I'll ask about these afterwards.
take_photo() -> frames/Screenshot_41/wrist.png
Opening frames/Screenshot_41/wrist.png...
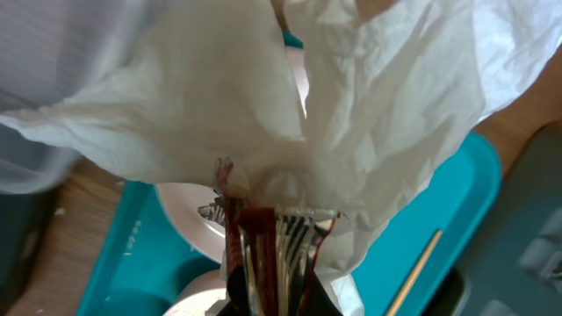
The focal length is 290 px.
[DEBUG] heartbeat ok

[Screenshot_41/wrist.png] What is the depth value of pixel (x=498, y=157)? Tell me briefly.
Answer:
I'd say 10.8 inches.
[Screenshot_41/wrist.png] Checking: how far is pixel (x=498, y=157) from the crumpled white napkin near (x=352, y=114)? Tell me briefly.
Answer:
It's about 7.1 inches.
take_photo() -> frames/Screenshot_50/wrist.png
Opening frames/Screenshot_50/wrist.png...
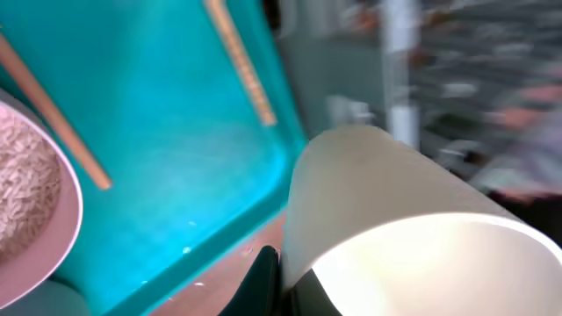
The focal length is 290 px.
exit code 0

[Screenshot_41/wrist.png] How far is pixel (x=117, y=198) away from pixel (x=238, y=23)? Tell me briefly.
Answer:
Looks like 6.9 inches.
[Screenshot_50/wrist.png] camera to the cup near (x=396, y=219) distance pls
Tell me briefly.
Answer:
About 2.6 inches.
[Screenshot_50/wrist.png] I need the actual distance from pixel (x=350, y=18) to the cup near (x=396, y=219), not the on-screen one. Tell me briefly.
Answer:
About 4.2 inches, straight-line.
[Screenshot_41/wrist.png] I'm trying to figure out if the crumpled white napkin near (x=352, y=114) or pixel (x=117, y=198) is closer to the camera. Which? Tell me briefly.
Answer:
The crumpled white napkin near (x=352, y=114) is closest.
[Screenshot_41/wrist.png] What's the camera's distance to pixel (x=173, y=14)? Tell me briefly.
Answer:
Approximately 8.2 inches.
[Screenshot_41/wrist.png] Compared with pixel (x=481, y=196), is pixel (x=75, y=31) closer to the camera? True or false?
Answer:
True.
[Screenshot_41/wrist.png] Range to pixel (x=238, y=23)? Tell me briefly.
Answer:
Roughly 8.3 inches.
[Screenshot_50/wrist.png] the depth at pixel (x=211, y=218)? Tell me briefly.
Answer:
It's about 9.1 inches away.
